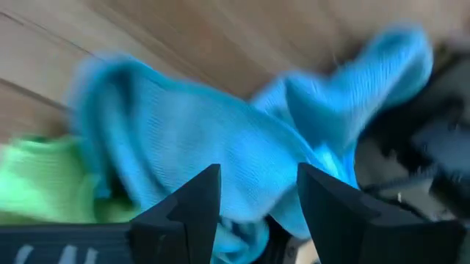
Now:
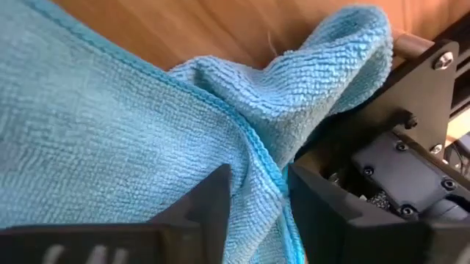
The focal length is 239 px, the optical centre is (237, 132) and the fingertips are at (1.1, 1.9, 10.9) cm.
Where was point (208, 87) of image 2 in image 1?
[293, 95]
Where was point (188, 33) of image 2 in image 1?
[272, 55]
